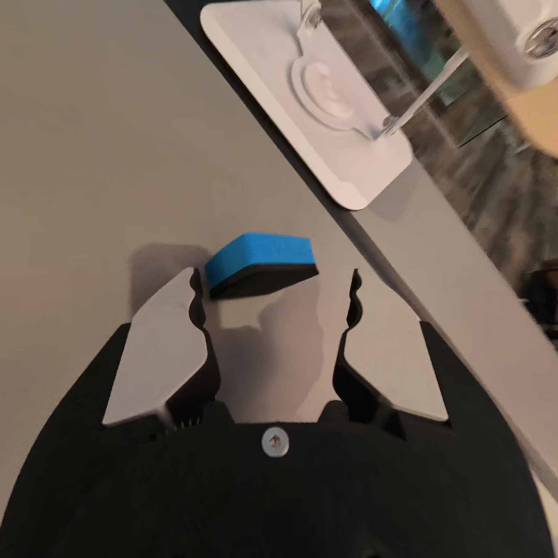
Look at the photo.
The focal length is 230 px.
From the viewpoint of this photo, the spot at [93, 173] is 5.5 inches away.
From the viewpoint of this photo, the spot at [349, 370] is 2.7 inches away.
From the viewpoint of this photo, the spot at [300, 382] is 6.4 inches away.
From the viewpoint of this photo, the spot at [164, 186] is 6.1 inches away.
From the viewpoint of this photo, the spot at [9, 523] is 1.7 inches away.
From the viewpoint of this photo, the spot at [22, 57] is 5.5 inches away.
